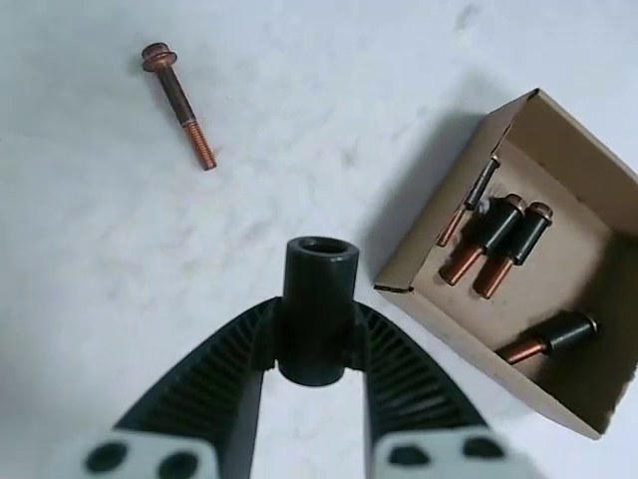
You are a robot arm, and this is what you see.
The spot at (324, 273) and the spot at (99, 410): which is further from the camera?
As for the spot at (324, 273) and the spot at (99, 410), the farther away is the spot at (99, 410).
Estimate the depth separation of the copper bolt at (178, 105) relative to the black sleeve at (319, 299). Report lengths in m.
From the viewpoint, the copper bolt at (178, 105) is farther than the black sleeve at (319, 299) by approximately 0.136 metres.
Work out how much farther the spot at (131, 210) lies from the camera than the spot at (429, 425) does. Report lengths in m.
The front-to-back separation from the spot at (429, 425) back to the spot at (131, 210) is 0.171 metres.
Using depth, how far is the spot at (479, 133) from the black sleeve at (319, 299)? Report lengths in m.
The spot at (479, 133) and the black sleeve at (319, 299) sit about 0.225 metres from each other.
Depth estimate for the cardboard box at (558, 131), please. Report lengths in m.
From the look of it, the cardboard box at (558, 131) is 0.282 metres from the camera.
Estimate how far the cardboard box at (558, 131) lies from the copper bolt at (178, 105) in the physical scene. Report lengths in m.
The straight-line distance between the copper bolt at (178, 105) and the cardboard box at (558, 131) is 0.229 metres.
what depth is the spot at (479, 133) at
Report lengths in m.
The range from the camera to the spot at (479, 133) is 0.295 metres.
